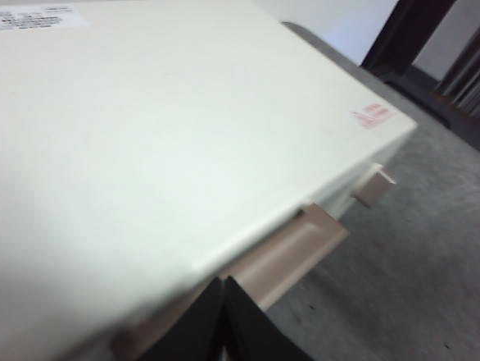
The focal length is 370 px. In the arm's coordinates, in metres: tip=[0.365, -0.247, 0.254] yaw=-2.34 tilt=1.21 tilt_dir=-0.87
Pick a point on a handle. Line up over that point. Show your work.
Handle: pixel (292, 255)
Spot straight below the gripper: (213, 316)
Gap right in the picture ≈ 0.041 m
Gap up in the picture ≈ 0.045 m
Picture right, in the arm's axes = (cos(yaw), sin(yaw)) = (cos(-2.34), sin(-2.34)) = (-0.696, -0.718)
Picture up, in the arm's axes = (-sin(yaw), cos(yaw)) = (0.718, -0.696)
Move = gap right * picture right + gap up * picture up = 0.041 * (-0.696, -0.718) + 0.045 * (0.718, -0.696) = (0.004, -0.061) m
New position = tip + move = (0.365, -0.247) + (0.004, -0.061) = (0.369, -0.308) m
Distance to move = sqrt(0.004^2 + (-0.061)^2) = 0.061 m
Lined up to begin with (within 0.02 m)? 0.061 >= 0.02, so no
